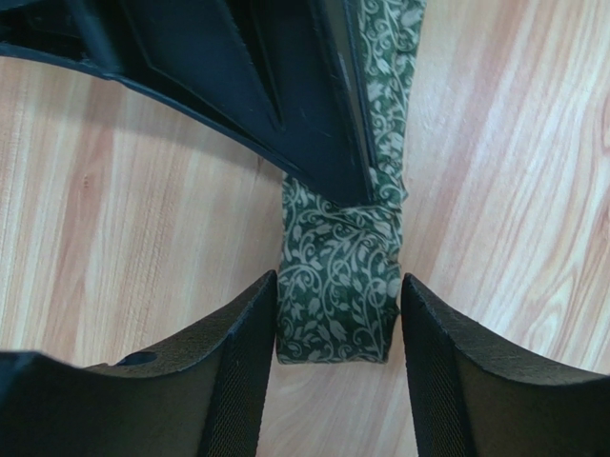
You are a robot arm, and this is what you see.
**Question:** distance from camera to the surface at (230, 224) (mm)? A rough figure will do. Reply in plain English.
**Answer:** Roughly 166 mm.

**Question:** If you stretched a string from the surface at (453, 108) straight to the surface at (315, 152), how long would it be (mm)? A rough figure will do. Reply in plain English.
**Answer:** They're about 61 mm apart.

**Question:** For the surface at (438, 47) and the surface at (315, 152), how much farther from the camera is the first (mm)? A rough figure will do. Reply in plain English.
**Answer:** Depth difference is 22 mm.

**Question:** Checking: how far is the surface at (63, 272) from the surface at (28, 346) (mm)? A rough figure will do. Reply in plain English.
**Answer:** Around 37 mm.

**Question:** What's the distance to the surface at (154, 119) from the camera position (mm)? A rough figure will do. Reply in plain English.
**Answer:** Estimated at 166 mm.

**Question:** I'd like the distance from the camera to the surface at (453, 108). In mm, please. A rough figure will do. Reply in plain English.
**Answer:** 149 mm.

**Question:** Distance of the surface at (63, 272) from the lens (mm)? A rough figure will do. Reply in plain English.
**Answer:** Looks like 178 mm.

